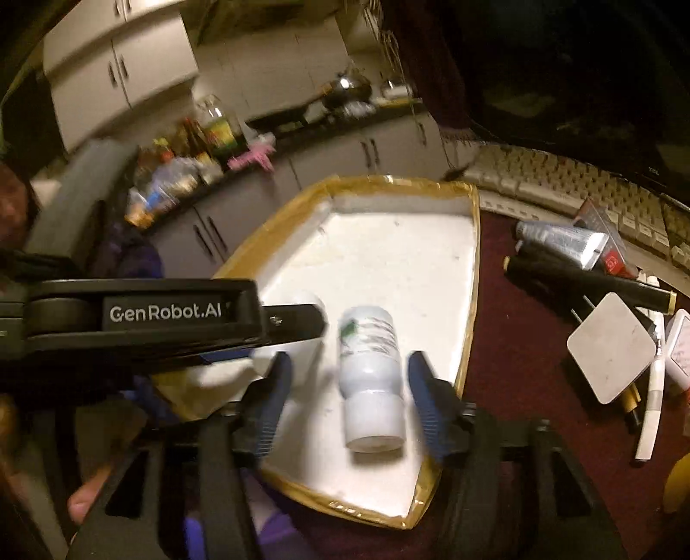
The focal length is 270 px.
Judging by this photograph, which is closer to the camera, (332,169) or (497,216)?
(497,216)

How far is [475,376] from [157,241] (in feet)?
2.95

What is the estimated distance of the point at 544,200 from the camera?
22.8 cm

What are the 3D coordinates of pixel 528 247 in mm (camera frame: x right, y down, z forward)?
(160, -39, 191)

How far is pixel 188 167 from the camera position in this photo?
74.5 cm

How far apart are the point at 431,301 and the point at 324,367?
95mm

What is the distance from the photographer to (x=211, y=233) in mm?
797

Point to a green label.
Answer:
[349, 329]

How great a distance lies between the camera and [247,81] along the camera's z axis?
1003mm

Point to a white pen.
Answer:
(651, 414)

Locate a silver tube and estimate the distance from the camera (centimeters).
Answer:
(561, 241), 16.0 centimeters

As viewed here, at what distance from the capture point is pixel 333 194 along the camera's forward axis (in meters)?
0.33

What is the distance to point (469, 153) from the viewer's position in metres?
0.35

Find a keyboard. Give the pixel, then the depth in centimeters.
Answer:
(561, 185), 22.6 centimeters

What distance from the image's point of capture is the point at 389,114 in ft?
3.51

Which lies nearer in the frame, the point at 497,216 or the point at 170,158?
the point at 497,216

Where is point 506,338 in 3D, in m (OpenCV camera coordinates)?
(0.108, 0.031, 0.155)

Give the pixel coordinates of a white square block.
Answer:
(613,349)

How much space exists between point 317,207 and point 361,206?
0.06 m

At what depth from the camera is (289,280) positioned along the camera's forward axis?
26.0 centimetres

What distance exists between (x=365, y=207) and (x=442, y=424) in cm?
29.5

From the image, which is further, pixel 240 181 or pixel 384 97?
pixel 384 97
